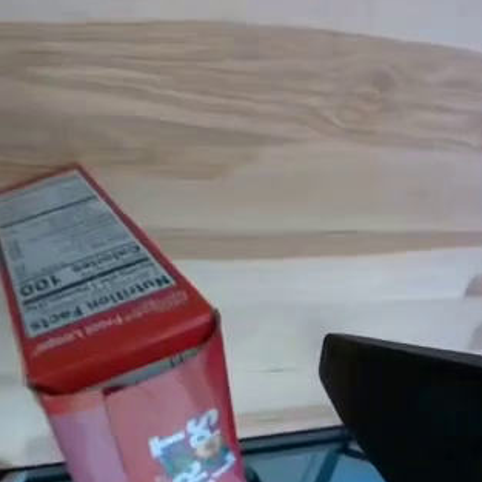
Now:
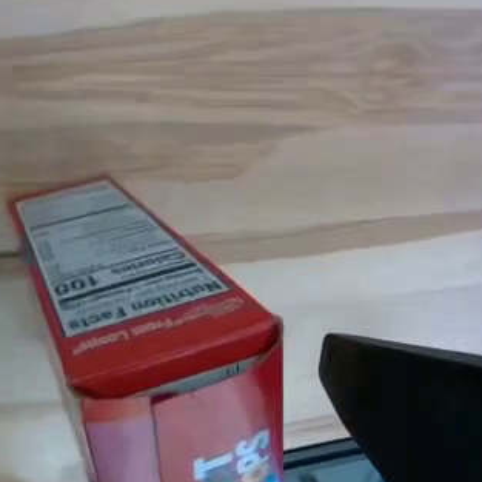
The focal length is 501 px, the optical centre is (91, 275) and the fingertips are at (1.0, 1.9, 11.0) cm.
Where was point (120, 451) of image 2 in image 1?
[81, 439]
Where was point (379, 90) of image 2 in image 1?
[356, 111]
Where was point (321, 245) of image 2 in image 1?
[284, 251]
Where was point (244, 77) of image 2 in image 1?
[233, 85]
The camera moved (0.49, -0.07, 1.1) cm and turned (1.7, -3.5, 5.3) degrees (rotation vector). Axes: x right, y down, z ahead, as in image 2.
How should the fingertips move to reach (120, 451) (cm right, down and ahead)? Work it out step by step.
Same point in image 1: (81, 439)
Lens distortion: small
Without the rotation = (81, 439) rotated by (-1.7, 3.5, -5.3) degrees = (128, 455)
Parallax in x = 128 - 120 = 8 px, too small to triangulate
Depth by eye ~ 10.5 cm
Right of the camera = (x - centre x) * depth / focal length = (120 - 91) * 10.5 / 501 = 0.6 cm
Down from the camera = (y - centre y) * depth / focal length = (451 - 275) * 10.5 / 501 = 3.7 cm
Offset = (right, down, depth) - fingertips = (0.6, 3.7, 10.5) - (1.0, 1.9, 11.0) = (-0.4, 1.8, -0.5) cm
Between the fingers? maybe
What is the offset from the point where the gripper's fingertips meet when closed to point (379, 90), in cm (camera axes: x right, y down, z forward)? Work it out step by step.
Same point in image 1: (356, 111)
Lens distortion: small
Without the rotation = (356, 111) rotated by (-1.7, 3.5, -5.3) degrees = (377, 96)
Parallax in y = 96 - 90 = 6 px, too small to triangulate
Depth by eye ~ 21.9 cm
Right of the camera ~ 12.8 cm
Down from the camera ~ -8.2 cm
Offset = (right, down, depth) - fingertips = (12.8, -8.2, 21.9) - (1.0, 1.9, 11.0) = (11.8, -10.1, 10.9) cm
Between the fingers? no
